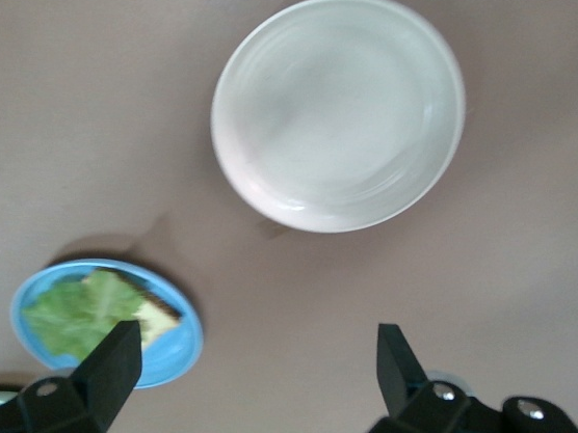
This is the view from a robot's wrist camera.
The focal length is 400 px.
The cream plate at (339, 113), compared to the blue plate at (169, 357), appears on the right side in the image.
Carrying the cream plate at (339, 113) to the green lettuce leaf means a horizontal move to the left in the frame.
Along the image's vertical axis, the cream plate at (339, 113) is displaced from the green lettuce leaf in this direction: up.
